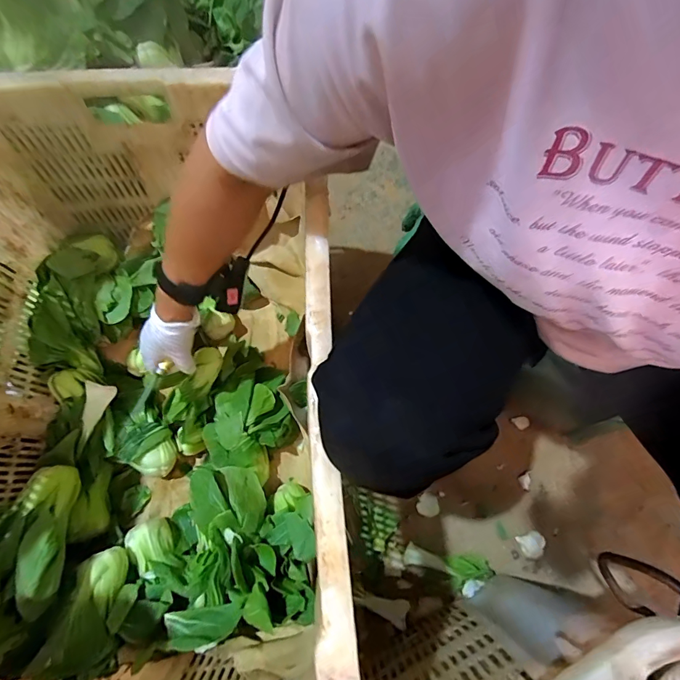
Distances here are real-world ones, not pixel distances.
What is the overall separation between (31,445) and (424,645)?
0.591m

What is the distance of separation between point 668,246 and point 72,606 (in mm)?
682

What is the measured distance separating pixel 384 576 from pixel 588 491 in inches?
14.15

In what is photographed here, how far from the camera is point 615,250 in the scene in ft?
0.764

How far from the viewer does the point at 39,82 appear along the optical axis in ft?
1.453

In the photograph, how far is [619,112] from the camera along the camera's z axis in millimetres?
181

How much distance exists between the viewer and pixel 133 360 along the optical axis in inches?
25.70

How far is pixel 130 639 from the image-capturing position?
19.38 inches

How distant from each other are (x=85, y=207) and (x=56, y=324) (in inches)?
7.23

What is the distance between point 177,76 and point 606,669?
664 millimetres

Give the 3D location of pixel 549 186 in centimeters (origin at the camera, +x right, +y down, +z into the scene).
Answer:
(11.3, -8.2, 21.7)

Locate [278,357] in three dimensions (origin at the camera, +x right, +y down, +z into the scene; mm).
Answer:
(-107, 30, 696)

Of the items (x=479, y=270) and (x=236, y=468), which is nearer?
(x=479, y=270)

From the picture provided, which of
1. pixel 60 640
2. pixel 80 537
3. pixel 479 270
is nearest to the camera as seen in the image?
pixel 479 270

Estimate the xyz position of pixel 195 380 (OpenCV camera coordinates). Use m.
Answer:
(-0.224, 0.062, 0.625)

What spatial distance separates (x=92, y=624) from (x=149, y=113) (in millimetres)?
753

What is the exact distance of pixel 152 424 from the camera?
60.9 centimetres

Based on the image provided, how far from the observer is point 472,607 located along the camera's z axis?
53.9 centimetres

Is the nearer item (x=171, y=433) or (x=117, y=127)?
(x=117, y=127)

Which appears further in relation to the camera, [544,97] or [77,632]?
[77,632]

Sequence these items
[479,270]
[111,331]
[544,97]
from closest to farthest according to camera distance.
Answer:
[544,97] < [479,270] < [111,331]

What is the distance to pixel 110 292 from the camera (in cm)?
61.4

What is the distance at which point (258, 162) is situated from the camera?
308 mm
